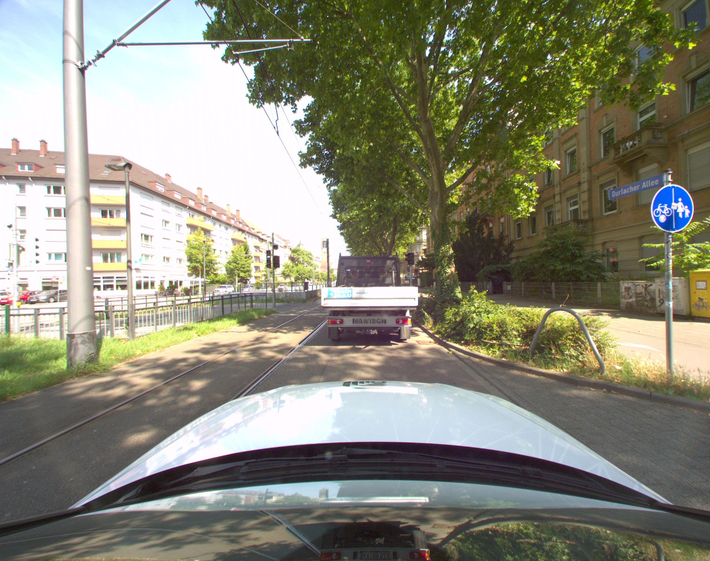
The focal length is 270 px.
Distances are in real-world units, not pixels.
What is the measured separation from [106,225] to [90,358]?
42091 mm

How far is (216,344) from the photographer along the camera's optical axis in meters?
6.73

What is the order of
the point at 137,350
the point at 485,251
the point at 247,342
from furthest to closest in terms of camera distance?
the point at 485,251
the point at 247,342
the point at 137,350

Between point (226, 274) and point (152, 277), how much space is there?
12.8m

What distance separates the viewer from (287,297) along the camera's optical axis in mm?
20754

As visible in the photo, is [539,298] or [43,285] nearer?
[539,298]

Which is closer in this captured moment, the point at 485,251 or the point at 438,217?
the point at 438,217

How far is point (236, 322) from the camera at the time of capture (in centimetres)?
966

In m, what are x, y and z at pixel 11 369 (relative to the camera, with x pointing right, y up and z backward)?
(-5.85, -1.50, -4.70)

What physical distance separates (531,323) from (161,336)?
8.71 metres

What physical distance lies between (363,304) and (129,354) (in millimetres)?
4866

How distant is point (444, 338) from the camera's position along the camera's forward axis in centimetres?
648

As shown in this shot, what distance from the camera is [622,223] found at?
15.4 meters

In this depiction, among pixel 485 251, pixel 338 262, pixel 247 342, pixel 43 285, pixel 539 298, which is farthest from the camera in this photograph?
pixel 43 285

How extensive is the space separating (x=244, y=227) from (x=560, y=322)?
7721cm

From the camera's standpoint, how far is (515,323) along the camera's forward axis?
17.7 ft

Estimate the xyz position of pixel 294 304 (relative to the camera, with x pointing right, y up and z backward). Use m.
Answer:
(-4.12, -1.58, -18.23)

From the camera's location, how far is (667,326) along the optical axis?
6595 millimetres

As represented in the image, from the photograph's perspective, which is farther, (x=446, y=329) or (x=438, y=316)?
(x=438, y=316)

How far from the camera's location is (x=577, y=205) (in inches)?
735

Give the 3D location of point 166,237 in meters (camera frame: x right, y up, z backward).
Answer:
(-29.81, 6.70, -43.00)

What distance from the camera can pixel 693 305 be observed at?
274 inches

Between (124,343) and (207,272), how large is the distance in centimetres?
3484
